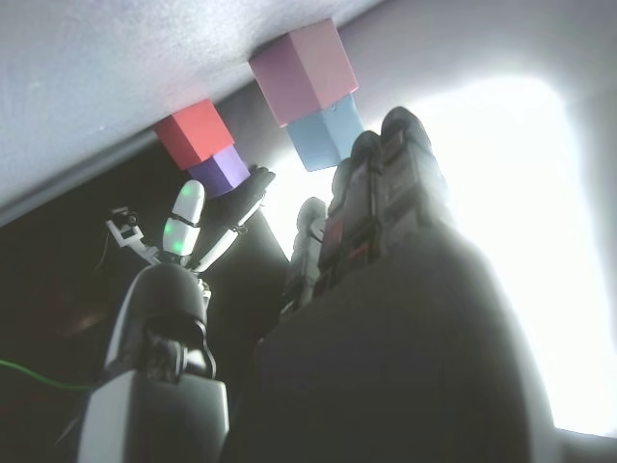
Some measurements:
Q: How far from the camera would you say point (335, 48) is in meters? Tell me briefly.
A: From the lens, point (335, 48) is about 0.284 m away.
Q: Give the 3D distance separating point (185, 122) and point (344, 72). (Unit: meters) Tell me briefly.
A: The distance of point (185, 122) from point (344, 72) is about 0.217 m.
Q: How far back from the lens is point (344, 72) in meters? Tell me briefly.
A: The camera's distance to point (344, 72) comes out to 0.293 m.
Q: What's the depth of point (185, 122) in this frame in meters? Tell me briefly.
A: Point (185, 122) appears at a camera distance of 0.393 m.
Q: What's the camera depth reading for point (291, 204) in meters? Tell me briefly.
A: In camera coordinates, point (291, 204) has a depth of 0.675 m.
